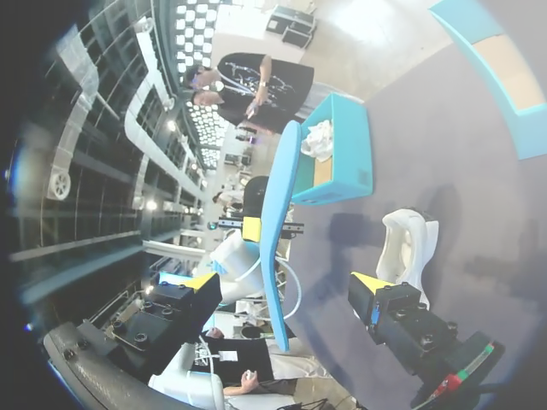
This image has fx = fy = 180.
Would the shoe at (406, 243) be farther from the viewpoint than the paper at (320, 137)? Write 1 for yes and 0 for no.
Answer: 0
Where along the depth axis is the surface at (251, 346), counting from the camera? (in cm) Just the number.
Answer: 102.8
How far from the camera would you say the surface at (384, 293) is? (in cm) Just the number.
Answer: 7.3
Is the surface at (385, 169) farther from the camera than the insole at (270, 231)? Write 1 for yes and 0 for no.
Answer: 1
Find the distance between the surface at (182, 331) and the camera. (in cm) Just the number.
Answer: 5.4
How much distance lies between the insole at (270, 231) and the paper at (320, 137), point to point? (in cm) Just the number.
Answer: 51.7
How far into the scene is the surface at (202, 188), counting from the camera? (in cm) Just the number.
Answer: 717.5
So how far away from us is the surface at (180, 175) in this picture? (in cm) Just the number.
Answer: 650.1
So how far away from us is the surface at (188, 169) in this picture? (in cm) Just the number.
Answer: 680.1
